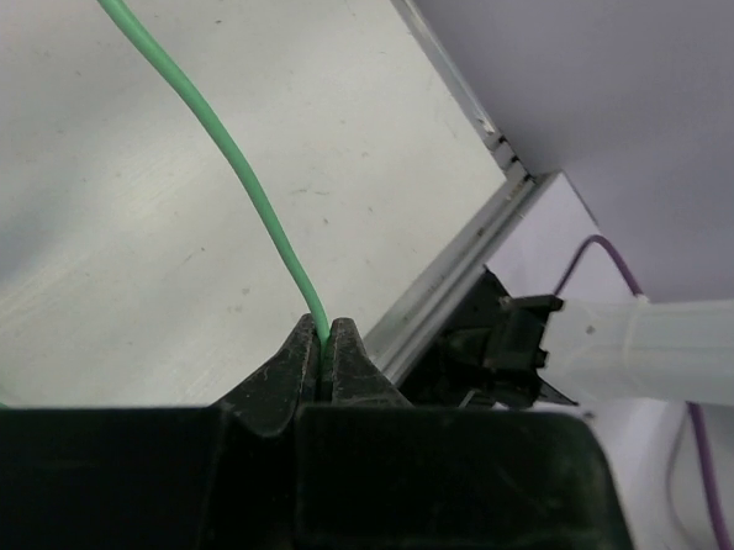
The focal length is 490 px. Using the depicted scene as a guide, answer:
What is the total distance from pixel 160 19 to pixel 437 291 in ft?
1.159

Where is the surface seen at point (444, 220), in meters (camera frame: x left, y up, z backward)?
(-0.082, 0.058, -0.520)

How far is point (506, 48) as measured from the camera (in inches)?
21.83

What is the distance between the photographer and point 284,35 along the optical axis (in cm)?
44.4

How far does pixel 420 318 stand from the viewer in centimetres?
49.3

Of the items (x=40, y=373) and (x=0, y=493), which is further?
(x=40, y=373)

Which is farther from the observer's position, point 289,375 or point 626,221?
point 626,221

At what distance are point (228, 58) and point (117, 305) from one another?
0.229 metres

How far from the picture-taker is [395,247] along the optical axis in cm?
48.2

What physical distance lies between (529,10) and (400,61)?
0.477 ft

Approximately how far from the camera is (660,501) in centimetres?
66.7

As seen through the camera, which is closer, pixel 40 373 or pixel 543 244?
pixel 40 373

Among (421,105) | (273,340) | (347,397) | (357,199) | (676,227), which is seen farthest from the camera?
(676,227)

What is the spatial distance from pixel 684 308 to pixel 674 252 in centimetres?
37.4

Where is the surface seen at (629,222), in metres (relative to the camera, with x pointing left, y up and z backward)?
(-0.332, 0.066, -0.622)

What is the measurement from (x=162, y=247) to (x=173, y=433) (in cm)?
36.5

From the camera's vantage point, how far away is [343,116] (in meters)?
0.468

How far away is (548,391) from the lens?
361 mm

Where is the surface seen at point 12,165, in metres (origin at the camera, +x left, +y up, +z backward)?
(0.244, 0.075, -0.320)

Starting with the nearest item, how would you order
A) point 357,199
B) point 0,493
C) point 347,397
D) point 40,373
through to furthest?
1. point 0,493
2. point 347,397
3. point 40,373
4. point 357,199

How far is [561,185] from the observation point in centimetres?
62.4

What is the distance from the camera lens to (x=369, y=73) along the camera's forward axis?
491 mm

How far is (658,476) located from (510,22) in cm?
61.6
